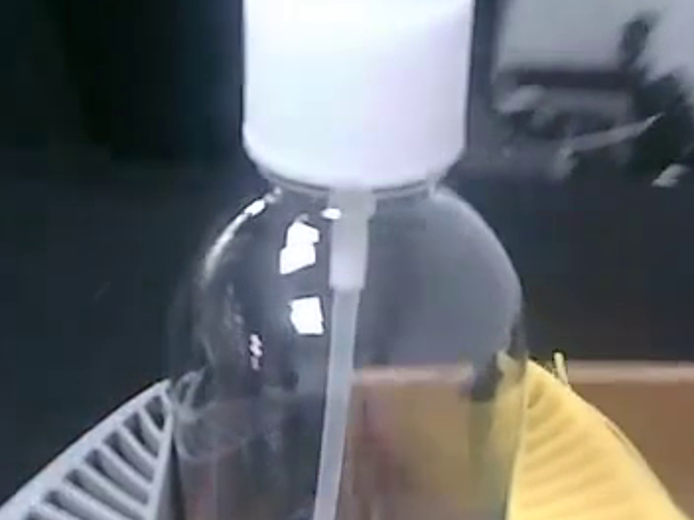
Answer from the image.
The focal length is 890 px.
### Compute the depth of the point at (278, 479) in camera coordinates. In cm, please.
About 9.8 centimeters

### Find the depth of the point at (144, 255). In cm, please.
About 37.2 centimeters

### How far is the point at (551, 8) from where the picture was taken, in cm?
About 173.1 centimeters

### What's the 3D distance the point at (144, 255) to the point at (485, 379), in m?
About 0.291 meters

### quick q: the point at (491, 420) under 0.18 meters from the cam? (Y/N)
Y

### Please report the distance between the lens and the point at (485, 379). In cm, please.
About 9.8 centimeters

